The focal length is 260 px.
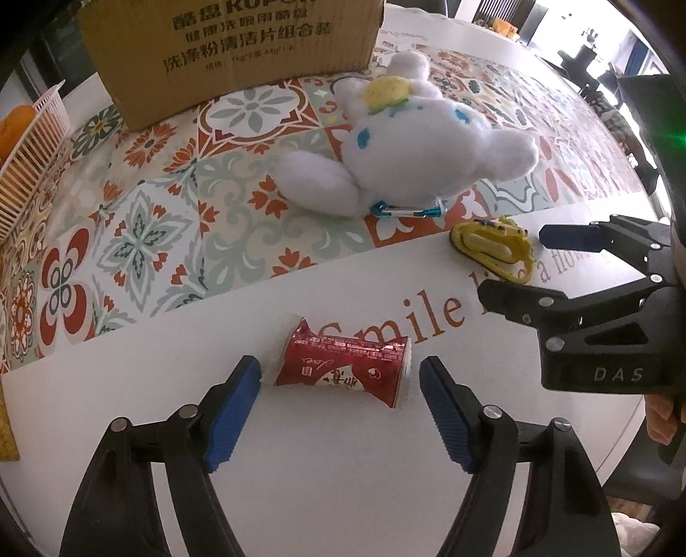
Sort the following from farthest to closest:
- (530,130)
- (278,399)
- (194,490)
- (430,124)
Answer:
(530,130), (278,399), (430,124), (194,490)

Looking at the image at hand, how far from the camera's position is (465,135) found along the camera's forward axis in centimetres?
9.6

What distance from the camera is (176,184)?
0.144 metres

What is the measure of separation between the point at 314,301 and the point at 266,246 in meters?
0.041

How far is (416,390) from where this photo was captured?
0.414 feet

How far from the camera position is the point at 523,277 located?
151 mm

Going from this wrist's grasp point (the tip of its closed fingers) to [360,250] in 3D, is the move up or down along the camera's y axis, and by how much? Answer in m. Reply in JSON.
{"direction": "up", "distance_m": 0.057}

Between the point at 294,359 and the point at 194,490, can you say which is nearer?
the point at 194,490

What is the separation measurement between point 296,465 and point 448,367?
9.5 centimetres

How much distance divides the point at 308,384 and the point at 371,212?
0.317ft

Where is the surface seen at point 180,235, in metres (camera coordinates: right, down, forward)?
(-0.096, -0.034, 0.135)

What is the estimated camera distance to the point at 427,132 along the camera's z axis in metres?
0.099

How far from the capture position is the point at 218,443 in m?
0.067

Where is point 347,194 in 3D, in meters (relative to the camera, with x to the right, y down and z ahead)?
(0.004, -0.048, 0.126)

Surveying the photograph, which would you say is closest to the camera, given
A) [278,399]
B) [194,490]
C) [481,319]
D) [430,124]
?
[194,490]

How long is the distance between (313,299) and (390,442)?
0.085m

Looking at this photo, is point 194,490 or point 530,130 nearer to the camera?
point 194,490

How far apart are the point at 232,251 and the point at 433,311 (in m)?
0.115

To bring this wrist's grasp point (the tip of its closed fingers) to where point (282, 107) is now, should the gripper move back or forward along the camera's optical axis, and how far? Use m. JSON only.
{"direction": "forward", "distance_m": 0.038}

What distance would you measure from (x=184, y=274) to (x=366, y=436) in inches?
5.14

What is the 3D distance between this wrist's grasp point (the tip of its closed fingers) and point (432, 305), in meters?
0.059

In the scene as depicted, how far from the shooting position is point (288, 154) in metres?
0.120

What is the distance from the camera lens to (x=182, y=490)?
0.041 m

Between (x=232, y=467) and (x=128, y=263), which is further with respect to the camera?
(x=128, y=263)

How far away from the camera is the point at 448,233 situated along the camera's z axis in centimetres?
15.1

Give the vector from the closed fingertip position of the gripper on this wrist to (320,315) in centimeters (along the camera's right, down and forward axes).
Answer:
(-1.0, -2.3, 0.1)

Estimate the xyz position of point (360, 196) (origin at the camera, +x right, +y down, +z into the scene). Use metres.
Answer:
(0.011, -0.049, 0.130)
